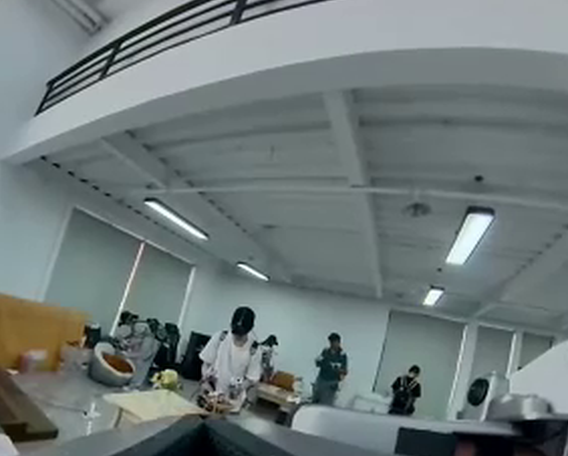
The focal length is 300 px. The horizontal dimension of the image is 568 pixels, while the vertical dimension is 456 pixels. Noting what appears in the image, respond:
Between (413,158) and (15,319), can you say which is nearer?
(413,158)

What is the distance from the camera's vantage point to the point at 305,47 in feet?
4.067

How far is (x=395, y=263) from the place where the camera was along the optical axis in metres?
4.033

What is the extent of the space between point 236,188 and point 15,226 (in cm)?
276.0

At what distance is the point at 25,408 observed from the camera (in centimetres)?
167.4

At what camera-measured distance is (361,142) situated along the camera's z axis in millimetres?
1877

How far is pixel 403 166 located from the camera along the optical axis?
213.7 centimetres

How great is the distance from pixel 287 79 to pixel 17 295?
3829 millimetres

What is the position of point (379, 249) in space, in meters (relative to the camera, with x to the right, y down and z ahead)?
(1.139, 0.235, 3.709)

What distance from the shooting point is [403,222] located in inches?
115.92

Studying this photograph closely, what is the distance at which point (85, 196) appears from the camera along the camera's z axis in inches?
143.26

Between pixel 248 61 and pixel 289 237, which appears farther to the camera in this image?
pixel 289 237

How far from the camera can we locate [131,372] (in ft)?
11.996

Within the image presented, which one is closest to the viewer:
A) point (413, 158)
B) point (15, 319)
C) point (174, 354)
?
point (413, 158)

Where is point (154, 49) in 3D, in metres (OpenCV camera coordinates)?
(-0.989, -1.532, 2.244)

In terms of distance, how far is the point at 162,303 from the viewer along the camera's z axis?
17.057 ft

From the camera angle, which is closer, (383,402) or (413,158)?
(413,158)

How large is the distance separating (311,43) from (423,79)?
468 millimetres

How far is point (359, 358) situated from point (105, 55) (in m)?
6.021

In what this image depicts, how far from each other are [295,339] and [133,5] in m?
5.956

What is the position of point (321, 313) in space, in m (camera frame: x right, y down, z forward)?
(0.757, 1.629, 5.856)

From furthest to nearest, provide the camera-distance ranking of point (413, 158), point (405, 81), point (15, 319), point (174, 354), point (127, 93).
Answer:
point (174, 354)
point (15, 319)
point (413, 158)
point (127, 93)
point (405, 81)

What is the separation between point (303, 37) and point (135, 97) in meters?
1.005
